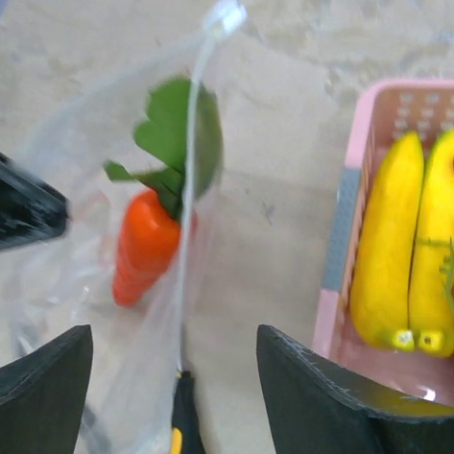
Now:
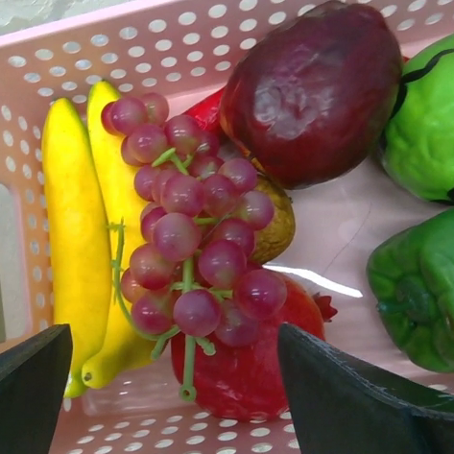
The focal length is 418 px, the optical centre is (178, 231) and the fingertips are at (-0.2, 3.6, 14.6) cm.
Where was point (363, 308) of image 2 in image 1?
out of view
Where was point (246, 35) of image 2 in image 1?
out of view
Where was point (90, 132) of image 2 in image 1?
[430, 165]
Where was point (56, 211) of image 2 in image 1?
[381, 216]
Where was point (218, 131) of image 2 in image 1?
out of view
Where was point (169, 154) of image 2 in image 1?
out of view
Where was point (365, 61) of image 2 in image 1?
out of view
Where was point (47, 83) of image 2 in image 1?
[410, 118]
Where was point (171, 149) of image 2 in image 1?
out of view
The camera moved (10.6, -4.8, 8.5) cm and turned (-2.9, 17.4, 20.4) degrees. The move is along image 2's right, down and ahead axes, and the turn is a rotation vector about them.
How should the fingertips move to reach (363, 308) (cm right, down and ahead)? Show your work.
Match in image 1: out of view, so can't triangulate
Estimated depth ≈ 23.8 cm
Right of the camera = (x - centre x) · depth / focal length = (363 - 178) · 23.8 / 418 = 10.5 cm
Down from the camera = (y - centre y) · depth / focal length = (308 - 231) · 23.8 / 418 = 4.4 cm
Offset = (right, down, depth) - fingertips = (10.5, 4.4, 23.8) - (-0.2, 3.6, 14.6) = (10.7, 0.8, 9.2) cm
Between the fingers? no
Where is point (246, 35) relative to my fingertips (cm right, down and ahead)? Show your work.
Match in image 1: out of view, so can't triangulate
Estimated depth ≈ 22.0 cm
Right of the camera = (x - centre x) · depth / focal length = (246 - 178) · 22.0 / 418 = 3.6 cm
Down from the camera = (y - centre y) · depth / focal length = (35 - 231) · 22.0 / 418 = -10.3 cm
Offset = (right, down, depth) - fingertips = (3.6, -10.3, 22.0) - (-0.2, 3.6, 14.6) = (3.8, -13.9, 7.4) cm
Between the fingers? no
